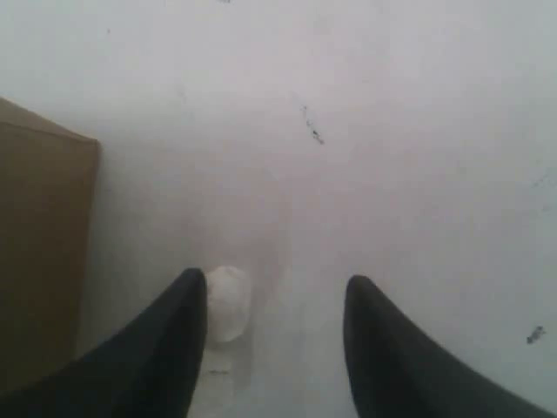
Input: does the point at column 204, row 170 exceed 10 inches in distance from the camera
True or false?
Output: False.
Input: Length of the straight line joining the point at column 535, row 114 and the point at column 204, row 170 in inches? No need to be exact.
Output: Approx. 5 inches.
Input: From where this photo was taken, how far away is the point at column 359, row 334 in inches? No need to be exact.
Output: Approx. 4 inches.
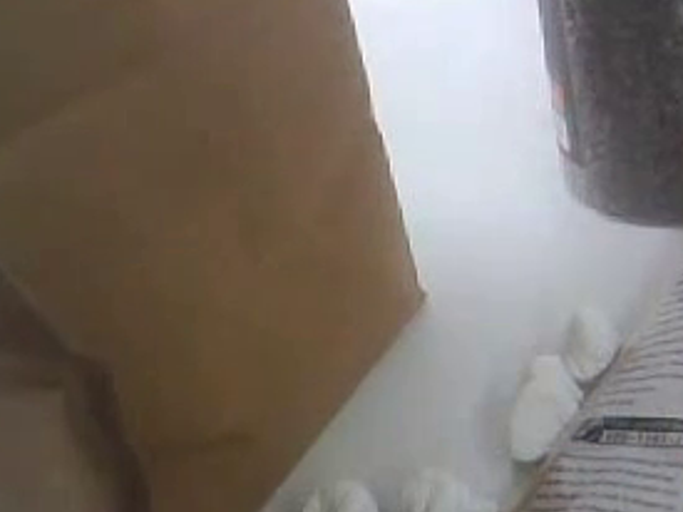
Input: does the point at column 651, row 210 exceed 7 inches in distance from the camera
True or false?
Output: True.
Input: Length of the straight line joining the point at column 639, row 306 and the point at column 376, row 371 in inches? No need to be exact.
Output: Approx. 3 inches.
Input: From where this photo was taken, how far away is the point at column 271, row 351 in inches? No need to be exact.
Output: Approx. 13 inches.
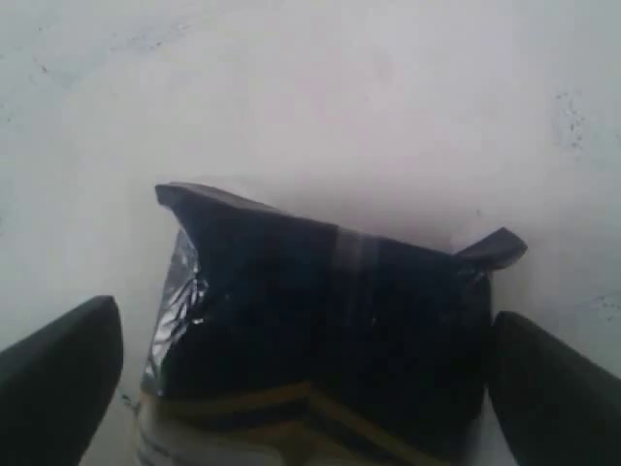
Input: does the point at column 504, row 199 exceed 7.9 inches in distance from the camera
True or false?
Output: False.
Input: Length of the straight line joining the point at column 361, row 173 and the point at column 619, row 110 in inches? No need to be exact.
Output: Approx. 3 inches.
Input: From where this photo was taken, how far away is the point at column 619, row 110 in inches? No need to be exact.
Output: Approx. 5 inches.
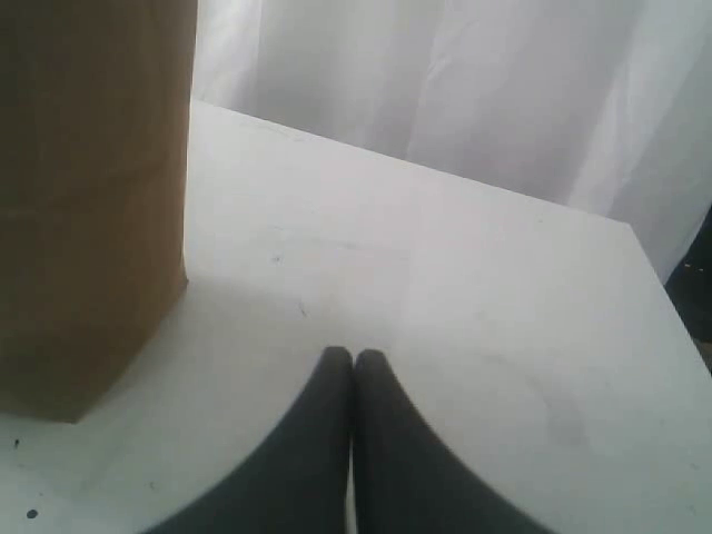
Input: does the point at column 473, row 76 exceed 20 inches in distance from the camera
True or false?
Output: True.
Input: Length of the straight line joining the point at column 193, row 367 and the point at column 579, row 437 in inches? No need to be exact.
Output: Approx. 10 inches.
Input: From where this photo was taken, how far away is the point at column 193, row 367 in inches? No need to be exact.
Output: Approx. 14 inches.
